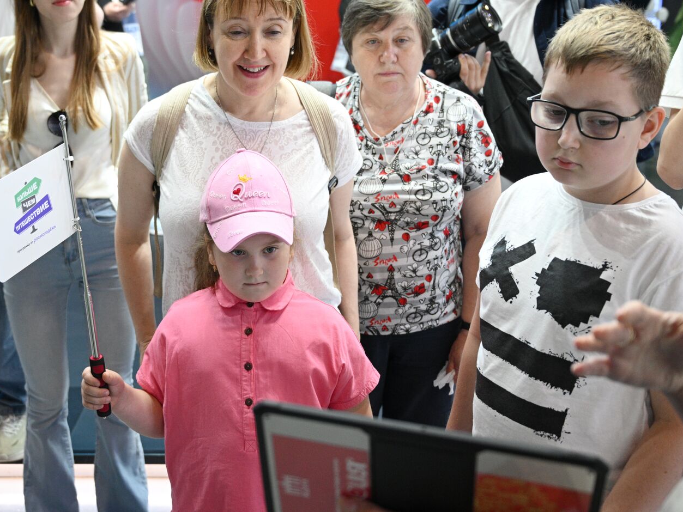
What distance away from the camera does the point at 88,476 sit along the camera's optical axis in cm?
284

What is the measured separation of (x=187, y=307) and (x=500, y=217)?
67 cm

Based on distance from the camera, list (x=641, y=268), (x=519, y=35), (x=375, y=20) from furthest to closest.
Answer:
1. (x=519, y=35)
2. (x=375, y=20)
3. (x=641, y=268)

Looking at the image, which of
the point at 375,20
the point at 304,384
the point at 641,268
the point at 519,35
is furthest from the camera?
the point at 519,35

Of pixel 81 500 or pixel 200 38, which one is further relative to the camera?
pixel 81 500

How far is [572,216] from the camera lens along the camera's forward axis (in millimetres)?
1347

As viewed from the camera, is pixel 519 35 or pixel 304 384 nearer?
pixel 304 384

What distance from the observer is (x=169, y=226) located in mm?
1653

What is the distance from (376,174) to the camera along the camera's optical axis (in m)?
2.08

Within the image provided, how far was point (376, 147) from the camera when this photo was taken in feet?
6.89

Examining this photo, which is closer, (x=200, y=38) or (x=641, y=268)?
(x=641, y=268)

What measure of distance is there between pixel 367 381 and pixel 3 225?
31.5 inches

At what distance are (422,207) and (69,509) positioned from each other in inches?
58.5

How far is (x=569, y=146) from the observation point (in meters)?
1.26

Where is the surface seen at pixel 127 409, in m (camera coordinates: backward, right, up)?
(-1.51, -0.42, -0.31)

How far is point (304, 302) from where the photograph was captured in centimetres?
160

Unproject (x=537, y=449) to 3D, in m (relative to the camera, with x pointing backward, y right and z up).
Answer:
(-0.72, 0.18, -0.18)

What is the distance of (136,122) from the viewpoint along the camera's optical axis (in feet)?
5.48

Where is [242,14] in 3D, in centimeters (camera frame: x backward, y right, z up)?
(-161, -21, 51)

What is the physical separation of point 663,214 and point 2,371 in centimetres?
253

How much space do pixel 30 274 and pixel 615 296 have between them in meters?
1.68

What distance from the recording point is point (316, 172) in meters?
1.71

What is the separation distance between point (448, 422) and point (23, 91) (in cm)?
157
